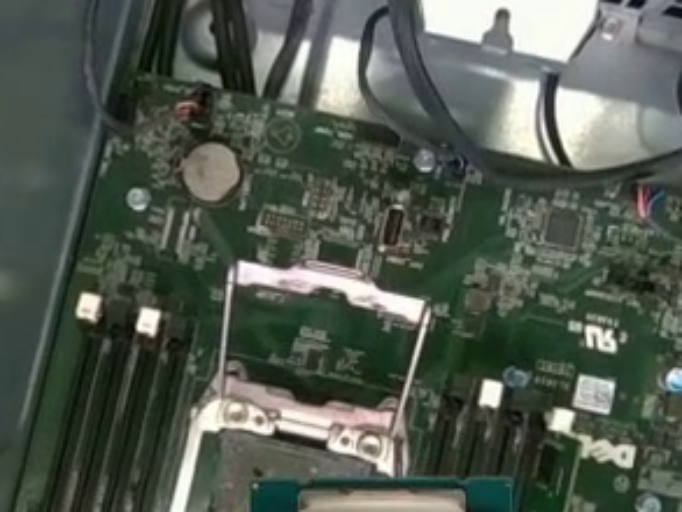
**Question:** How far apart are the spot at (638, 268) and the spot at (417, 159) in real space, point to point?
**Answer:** about 8.5 cm

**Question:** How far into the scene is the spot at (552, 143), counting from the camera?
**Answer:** about 32.7 cm

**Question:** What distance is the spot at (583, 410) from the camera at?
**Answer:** about 31.7 cm

